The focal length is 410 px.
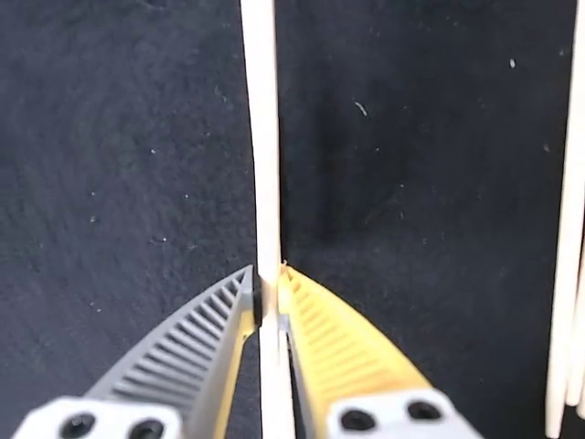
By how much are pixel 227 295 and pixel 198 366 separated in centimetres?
2.6

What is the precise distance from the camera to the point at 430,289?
0.14 m

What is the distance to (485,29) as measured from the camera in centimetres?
11.3

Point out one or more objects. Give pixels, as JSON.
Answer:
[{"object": "single wooden chopstick", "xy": [260, 137]}]

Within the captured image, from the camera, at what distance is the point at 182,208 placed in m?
0.14

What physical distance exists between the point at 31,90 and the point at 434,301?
0.14m

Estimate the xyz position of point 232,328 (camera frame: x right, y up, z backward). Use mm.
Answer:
(-12, -28, -100)

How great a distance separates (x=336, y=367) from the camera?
0.289ft

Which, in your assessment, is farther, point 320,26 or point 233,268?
point 233,268

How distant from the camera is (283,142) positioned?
0.13 metres

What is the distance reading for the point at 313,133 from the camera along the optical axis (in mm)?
125

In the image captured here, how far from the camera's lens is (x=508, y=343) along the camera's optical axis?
14.0 centimetres

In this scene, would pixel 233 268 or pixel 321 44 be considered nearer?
pixel 321 44

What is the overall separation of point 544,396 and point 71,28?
0.20 meters

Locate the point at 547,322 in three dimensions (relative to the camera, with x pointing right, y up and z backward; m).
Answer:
(0.087, -0.036, -0.137)

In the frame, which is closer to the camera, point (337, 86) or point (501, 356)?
point (337, 86)

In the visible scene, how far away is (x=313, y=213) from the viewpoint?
13.2 centimetres

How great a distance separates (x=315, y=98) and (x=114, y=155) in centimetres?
6.5
